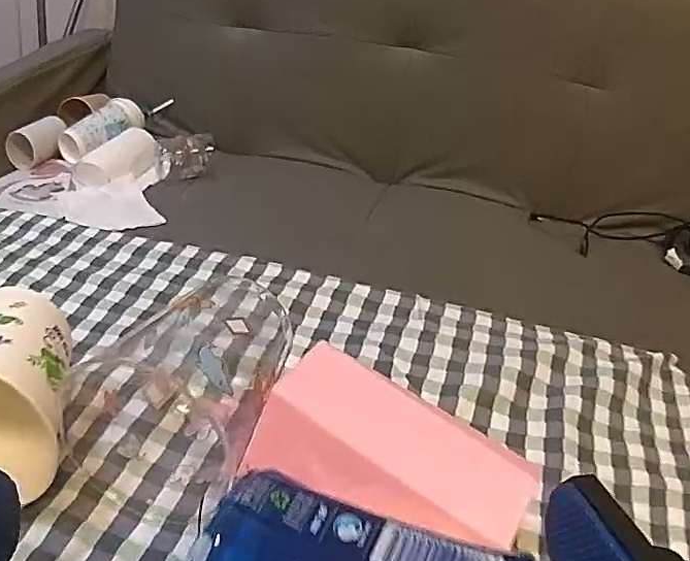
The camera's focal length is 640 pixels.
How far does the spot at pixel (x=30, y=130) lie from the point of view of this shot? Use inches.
37.7 in

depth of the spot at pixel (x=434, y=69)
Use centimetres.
101.0 cm

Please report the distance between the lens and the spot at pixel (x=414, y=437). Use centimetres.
21.0 cm

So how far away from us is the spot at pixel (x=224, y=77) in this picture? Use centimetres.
109.2 cm

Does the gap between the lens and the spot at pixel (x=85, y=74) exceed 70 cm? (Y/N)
Y

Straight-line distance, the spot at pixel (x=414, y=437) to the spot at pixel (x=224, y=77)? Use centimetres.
100.5 cm

